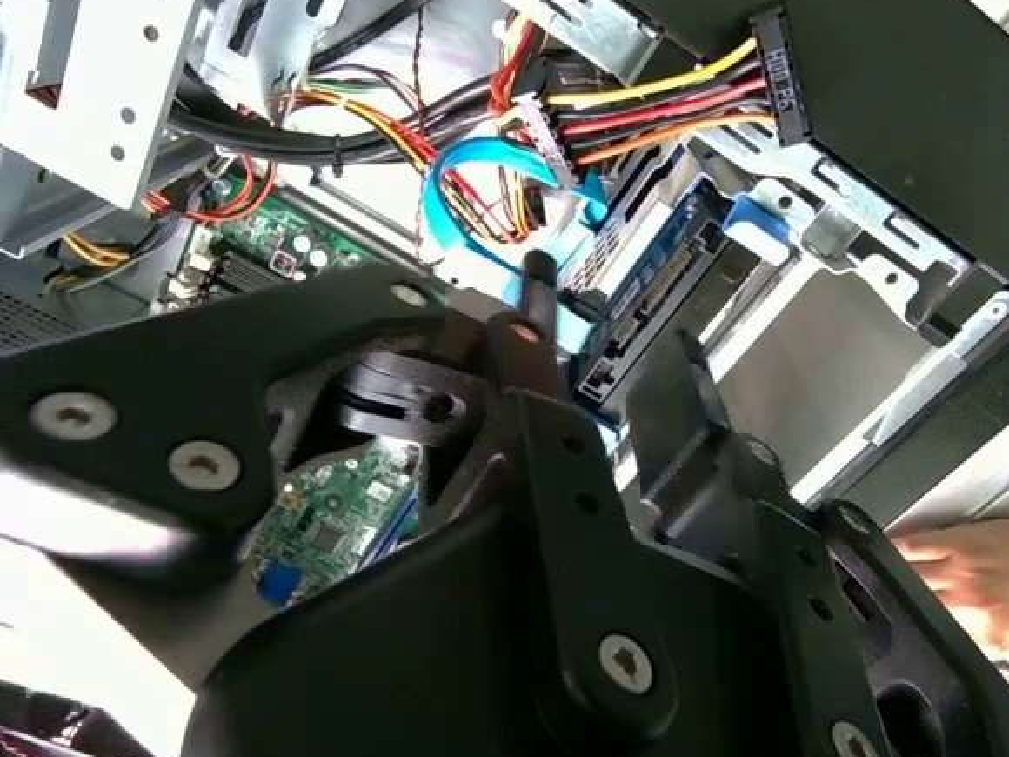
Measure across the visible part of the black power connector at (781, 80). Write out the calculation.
Physical size ~ 2.4 cm
Opposite edges: (766, 9), (795, 143)
Apparent size = sqrt((795 - 766)**2 + (143 - 9)**2) = 137 px
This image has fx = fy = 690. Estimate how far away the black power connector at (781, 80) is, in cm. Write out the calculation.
Depth = focal length * physical size / apparent size = 690 * 2.4 / 137 = 12.1 cm
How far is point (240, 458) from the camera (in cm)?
6.8
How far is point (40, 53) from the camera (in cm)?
15.3
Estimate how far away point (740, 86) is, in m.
0.133
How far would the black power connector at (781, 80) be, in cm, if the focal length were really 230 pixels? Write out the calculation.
Depth = focal length * physical size / apparent size = 230 * 2.4 / 137 = 4.0 cm
